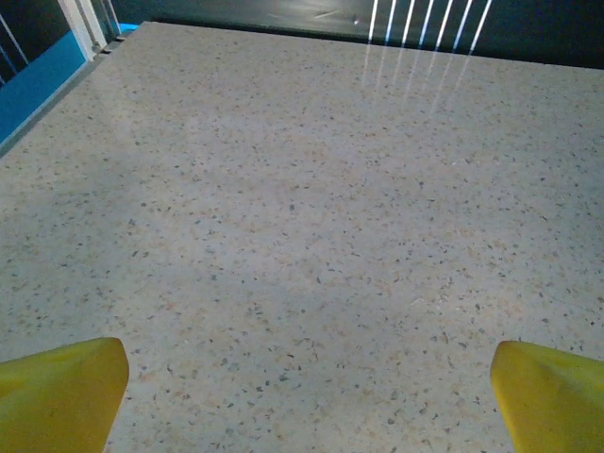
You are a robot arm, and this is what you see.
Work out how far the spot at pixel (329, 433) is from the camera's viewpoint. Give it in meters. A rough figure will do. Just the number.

0.16

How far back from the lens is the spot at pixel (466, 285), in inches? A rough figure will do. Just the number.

8

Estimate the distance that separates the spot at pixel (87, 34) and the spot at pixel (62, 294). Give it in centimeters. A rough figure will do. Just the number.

35

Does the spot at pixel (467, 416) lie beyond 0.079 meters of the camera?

Yes

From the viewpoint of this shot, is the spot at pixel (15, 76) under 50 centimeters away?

Yes

